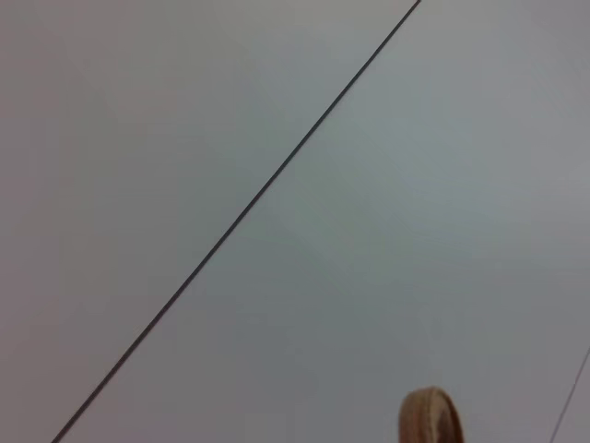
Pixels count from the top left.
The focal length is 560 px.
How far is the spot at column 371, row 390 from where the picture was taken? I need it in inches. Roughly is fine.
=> 17 inches
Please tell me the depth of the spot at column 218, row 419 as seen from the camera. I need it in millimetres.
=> 363 millimetres
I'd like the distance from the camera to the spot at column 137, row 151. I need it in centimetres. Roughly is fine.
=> 35 centimetres
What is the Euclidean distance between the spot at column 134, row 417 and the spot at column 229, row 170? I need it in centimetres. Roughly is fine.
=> 17 centimetres
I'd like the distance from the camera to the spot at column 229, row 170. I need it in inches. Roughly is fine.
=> 15 inches
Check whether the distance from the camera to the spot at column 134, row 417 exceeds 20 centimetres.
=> yes
